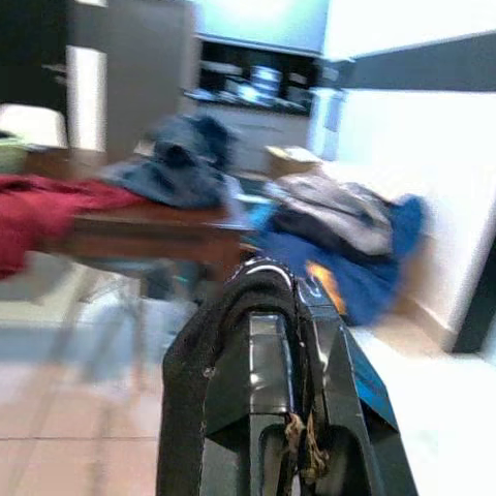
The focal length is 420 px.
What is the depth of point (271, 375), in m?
0.067
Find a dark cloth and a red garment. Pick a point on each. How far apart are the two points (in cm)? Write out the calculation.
Dark cloth: pixel (181, 176), depth ≈ 77.5 cm
Red garment: pixel (36, 207), depth ≈ 64.7 cm
Difference across the image ≈ 21.8 cm
Depth difference = 77.5 − 64.7 = 12.8 cm
Straight-line distance = √(difference across the image² + depth difference²) = √(21.8² + 12.8²) = 25.3 cm
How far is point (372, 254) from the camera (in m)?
0.889
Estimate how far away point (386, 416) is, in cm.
6.9
